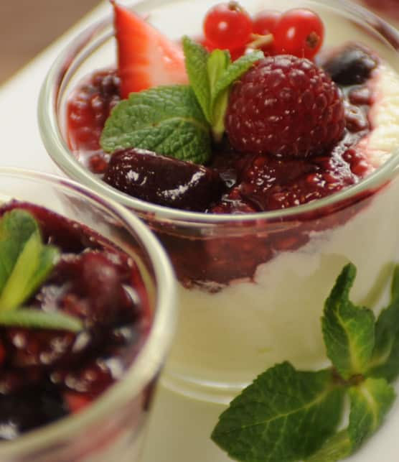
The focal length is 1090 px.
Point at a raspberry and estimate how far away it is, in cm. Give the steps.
Position in the image: (285, 109)
Endpoints: (227, 111), (342, 108)
Size in the image = √((342 − 227)² + (111 − 108)²) = 115 px
Real size ≈ 1.8 cm
Distance from the camera = focal length × real size / size in the image = 1090 × 1.8 / 115 = 17.1 cm
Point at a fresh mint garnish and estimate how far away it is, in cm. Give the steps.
Position in the image: (179, 108)
Endpoints: (108, 151), (261, 52)
Size in the image = √((261 − 108)² + (151 − 52)²) = 182 px
Real size ≈ 3.0 cm
Distance from the camera = focal length × real size / size in the image = 1090 × 3.0 / 182 = 18.0 cm
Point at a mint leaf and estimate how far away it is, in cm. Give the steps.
Position in the image: (347, 328)
Endpoints: (344, 266), (353, 374)
Size in the image = √((353 − 344)² + (374 − 266)²) = 108 px
Real size ≈ 1.7 cm
Distance from the camera = focal length × real size / size in the image = 1090 × 1.7 / 108 = 17.2 cm
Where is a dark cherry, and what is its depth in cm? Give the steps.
Position in the image: (163, 180)
Endpoints: (108, 167), (220, 193)
Size in the image = √((220 − 108)² + (193 − 167)²) = 115 px
Real size ≈ 1.8 cm
Distance from the camera = focal length × real size / size in the image = 1090 × 1.8 / 115 = 17.1 cm
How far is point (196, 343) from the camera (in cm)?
18.3
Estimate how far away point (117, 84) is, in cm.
20.1
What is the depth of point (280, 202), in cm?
16.9
